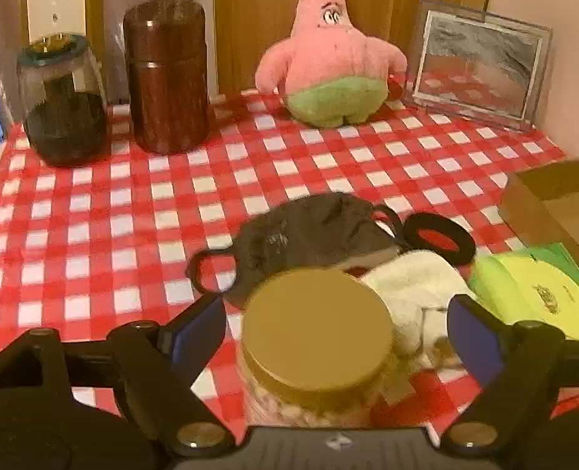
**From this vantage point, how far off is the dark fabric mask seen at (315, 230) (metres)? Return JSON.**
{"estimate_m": 0.476}

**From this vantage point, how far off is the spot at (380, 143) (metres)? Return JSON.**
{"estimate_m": 0.650}

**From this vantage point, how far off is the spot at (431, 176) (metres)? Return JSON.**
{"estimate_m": 0.600}

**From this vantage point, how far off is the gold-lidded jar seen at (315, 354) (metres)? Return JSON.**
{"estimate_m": 0.265}

